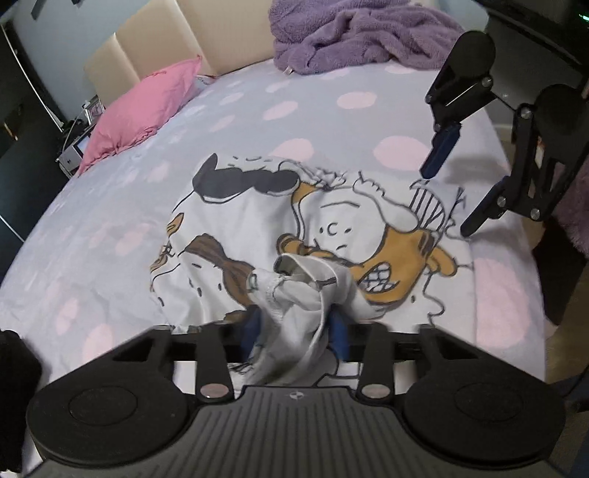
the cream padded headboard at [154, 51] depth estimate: 36.3in
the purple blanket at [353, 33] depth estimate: 20.8in
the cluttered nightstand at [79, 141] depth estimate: 48.4in
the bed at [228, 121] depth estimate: 21.1in
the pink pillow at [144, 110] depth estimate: 30.6in
